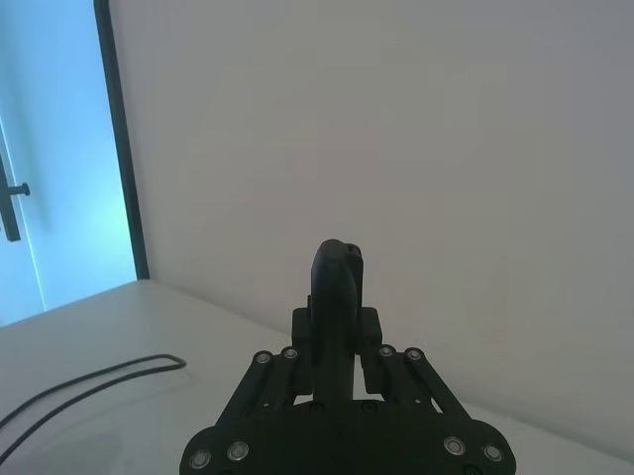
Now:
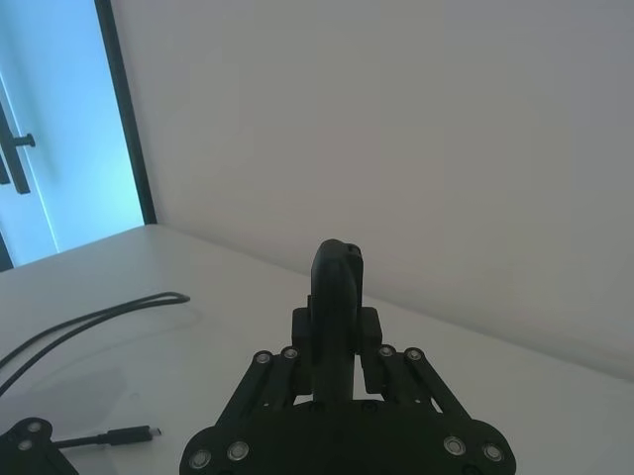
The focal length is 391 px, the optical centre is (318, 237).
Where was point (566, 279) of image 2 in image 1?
[529, 349]
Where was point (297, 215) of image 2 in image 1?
[287, 278]
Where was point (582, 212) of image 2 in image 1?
[540, 291]
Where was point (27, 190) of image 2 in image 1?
[17, 238]
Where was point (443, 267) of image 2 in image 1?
[421, 334]
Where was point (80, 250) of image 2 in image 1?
[75, 306]
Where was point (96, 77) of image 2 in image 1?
[99, 138]
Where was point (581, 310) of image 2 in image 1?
[544, 378]
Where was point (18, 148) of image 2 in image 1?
[12, 197]
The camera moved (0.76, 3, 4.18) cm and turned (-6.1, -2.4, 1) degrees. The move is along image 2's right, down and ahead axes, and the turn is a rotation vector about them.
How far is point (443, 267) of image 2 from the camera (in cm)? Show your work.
Same point in image 1: (421, 334)
Lens distortion: small
With the camera's turn undone = (421, 334) rotated by (6.1, 2.4, -1) degrees = (438, 290)
Shift in y = 290 − 267 = 23 px
Pixels from centre = 290 − 237 = 53 px
Depth = (focal length × move down − pixels from centre × move ahead) / shift = (391 × 3 − 53 × 4.18) / 23 = (1173 − 221.54) / 23 = 951.46 / 23 = 41.4 cm
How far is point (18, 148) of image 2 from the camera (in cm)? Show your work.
Same point in image 1: (12, 197)
Lens distortion: small
With the camera's turn undone = (12, 197) rotated by (6.1, 2.4, -1) degrees = (32, 161)
Shift in x = 32 − 18 = 14 px
Pixels from centre = 32 − 318 = -286 px
Depth = (focal length × move right − pixels from centre × move ahead) / shift = (391 × 0.76 − (-286) × 4.18) / 14 = (297.16 − (-1195.48)) / 14 = 1492.64 / 14 = 106.6 cm
